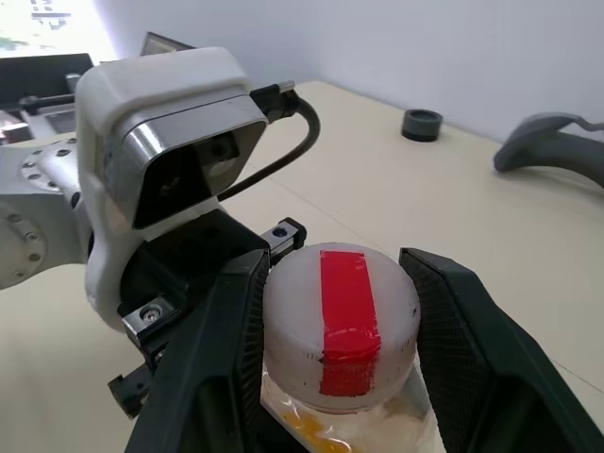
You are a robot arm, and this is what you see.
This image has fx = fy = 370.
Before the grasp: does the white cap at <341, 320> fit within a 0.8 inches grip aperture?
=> no
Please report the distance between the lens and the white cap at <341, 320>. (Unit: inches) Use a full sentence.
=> The z-distance from the camera to the white cap at <341, 320> is 3.1 inches.
